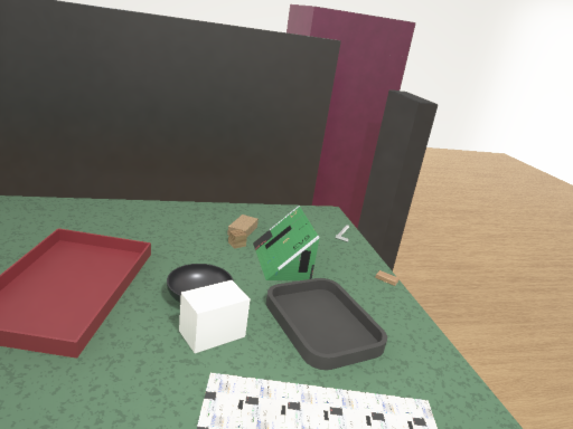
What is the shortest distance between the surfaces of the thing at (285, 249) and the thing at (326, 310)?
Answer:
About 0.03 m.
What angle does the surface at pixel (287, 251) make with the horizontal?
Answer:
About 46 deg.
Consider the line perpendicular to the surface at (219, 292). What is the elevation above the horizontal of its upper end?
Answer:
About 90 deg.
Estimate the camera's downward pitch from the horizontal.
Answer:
About 24 deg.
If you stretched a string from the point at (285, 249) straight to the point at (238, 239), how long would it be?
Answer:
About 0.11 m.
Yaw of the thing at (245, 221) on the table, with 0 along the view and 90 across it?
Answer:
About 15 deg.
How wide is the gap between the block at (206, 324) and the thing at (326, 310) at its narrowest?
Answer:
About 0.06 m.
